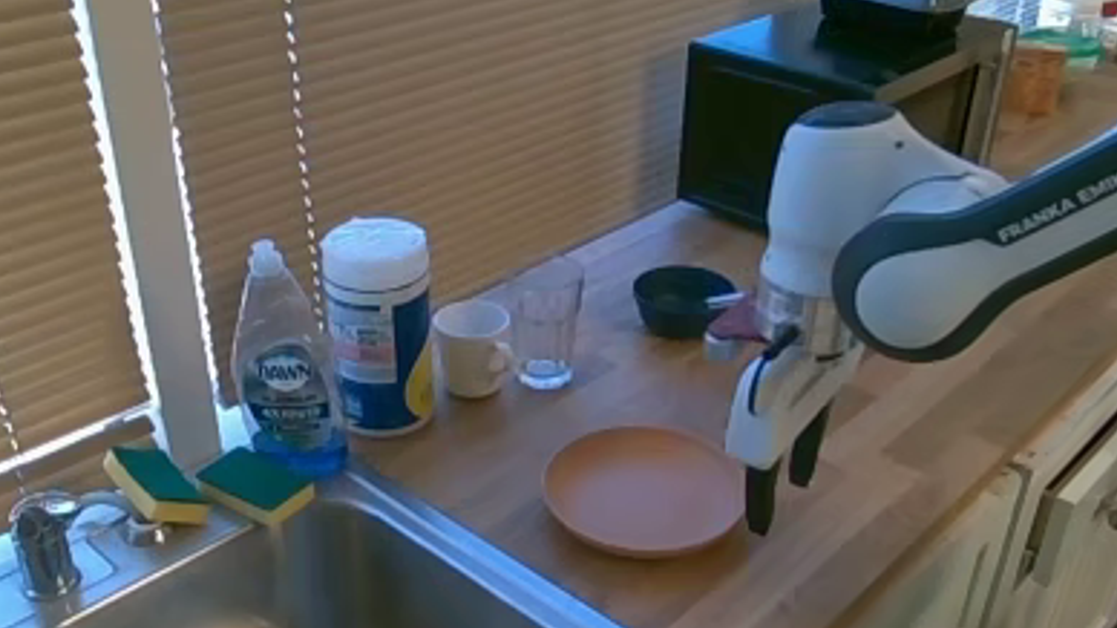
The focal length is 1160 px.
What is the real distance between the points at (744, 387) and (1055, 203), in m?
0.256
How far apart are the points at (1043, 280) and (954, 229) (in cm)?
6.0
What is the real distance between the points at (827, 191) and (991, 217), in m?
0.138
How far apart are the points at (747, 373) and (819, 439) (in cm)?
17.8
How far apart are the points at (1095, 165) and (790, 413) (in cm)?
29.1
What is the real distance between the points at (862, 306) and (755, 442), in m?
0.158
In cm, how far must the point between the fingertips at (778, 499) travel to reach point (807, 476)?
4.1
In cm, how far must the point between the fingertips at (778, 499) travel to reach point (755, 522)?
4.8
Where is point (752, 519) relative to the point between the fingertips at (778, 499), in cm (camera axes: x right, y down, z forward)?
-3.1, 1.2, -3.5
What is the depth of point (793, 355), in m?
0.873
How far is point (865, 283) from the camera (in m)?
0.737
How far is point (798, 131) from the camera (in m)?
0.825
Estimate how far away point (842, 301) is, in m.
0.765
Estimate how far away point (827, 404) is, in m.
0.985
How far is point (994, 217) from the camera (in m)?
0.692
